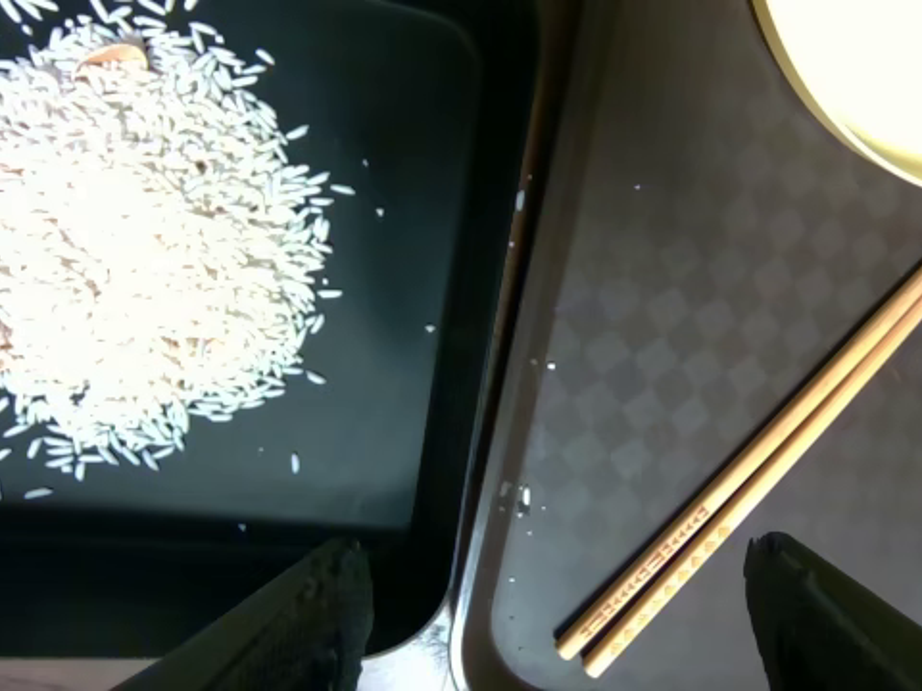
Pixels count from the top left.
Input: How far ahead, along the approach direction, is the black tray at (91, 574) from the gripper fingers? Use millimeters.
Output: 54 mm
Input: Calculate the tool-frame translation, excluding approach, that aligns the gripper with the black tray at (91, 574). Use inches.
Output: left by 5.0 in / down by 2.3 in
